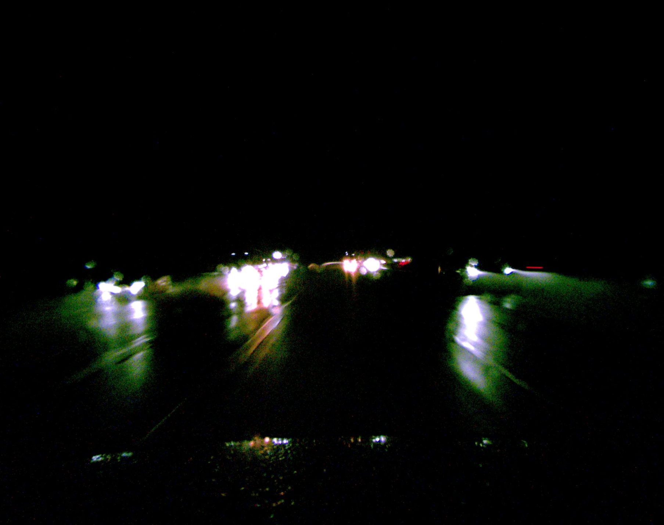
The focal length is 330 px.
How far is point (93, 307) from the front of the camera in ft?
49.1

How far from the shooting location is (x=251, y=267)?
46.3 m

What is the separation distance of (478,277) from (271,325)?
1332 centimetres

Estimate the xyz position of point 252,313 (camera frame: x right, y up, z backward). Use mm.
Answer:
(-2649, -1698, -11072)

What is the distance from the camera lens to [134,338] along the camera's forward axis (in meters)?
7.76

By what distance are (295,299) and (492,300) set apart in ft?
26.7

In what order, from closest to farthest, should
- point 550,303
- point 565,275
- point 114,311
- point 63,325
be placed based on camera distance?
point 63,325 → point 550,303 → point 114,311 → point 565,275

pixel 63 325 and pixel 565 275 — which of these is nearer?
pixel 63 325

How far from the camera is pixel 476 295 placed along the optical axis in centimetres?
1500

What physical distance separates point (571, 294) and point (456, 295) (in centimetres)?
471

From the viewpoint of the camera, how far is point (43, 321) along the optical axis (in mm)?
11407

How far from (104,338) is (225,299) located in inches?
288

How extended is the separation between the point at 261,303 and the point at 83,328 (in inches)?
230

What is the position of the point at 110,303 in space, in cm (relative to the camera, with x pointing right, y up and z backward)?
(-1113, -203, -1671)

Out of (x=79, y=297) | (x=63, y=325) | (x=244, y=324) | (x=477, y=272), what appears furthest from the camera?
(x=79, y=297)

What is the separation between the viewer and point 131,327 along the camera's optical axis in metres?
9.17

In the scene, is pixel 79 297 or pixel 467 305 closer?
pixel 467 305

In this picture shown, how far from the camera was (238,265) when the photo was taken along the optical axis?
45.7m

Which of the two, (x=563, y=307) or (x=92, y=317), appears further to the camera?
(x=92, y=317)

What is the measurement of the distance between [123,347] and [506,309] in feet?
35.0

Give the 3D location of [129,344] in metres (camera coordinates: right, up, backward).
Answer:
(-4.39, -1.77, -7.21)

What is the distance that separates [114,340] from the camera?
7.61 m

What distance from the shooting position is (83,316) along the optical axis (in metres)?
12.1
